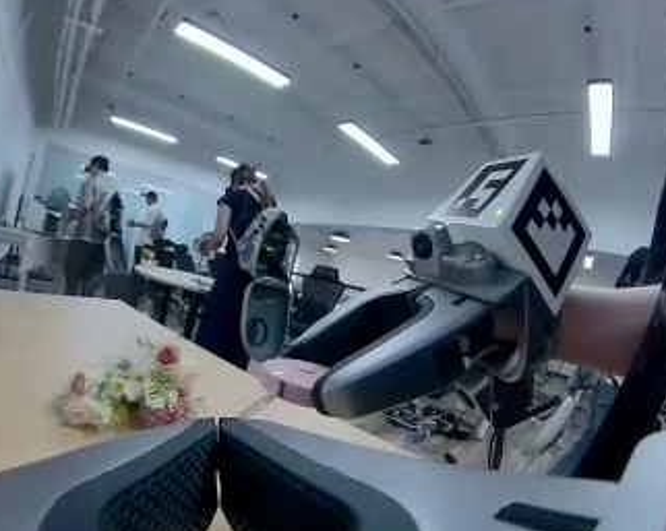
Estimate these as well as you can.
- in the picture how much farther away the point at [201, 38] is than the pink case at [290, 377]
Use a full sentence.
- The depth gap between the pink case at [290, 377] and the farther point at [201, 38] is 2.10 metres.
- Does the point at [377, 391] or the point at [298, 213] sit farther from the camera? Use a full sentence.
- Depth comparison of the point at [377, 391] and the point at [298, 213]: the farther is the point at [298, 213].
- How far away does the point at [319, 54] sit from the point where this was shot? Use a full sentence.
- Seen from the camera, the point at [319, 54] lies at a depth of 3.60 metres.
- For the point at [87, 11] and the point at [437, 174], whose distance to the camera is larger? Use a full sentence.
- For the point at [87, 11] versus the point at [437, 174], the deeper object is the point at [437, 174].
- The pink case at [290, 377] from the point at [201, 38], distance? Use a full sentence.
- The Euclidean distance from the pink case at [290, 377] to the point at [201, 38] measures 3.17 metres.
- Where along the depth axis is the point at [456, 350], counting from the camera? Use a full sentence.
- Seen from the camera, the point at [456, 350] lies at a depth of 0.17 metres.
